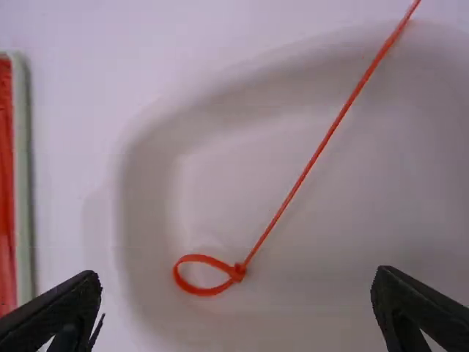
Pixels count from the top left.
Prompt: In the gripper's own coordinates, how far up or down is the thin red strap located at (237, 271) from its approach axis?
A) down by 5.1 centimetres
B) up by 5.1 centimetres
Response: A

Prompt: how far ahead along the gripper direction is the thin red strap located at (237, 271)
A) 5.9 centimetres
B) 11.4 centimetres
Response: A

